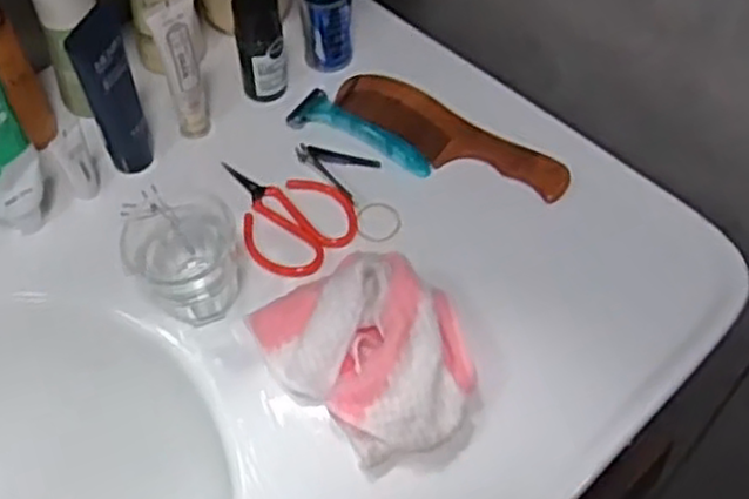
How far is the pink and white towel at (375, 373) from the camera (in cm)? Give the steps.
Edge pixels: (325, 275), (427, 449)
Physical size: about 12.2 cm
Apparent size = sqrt((427 - 325)^2 + (449 - 275)^2) = 202 px
Focal length: about 870 px
Depth = focal length * physical size / apparent size = 870 * 12.2 / 202 = 52.5 cm
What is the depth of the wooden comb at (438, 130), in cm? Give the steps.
Edge pixels: (341, 84), (561, 198)
Physical size: about 18.3 cm
Apparent size = sqrt((561 - 341)^2 + (198 - 84)^2) = 248 px
Depth = focal length * physical size / apparent size = 870 * 18.3 / 248 = 64.2 cm
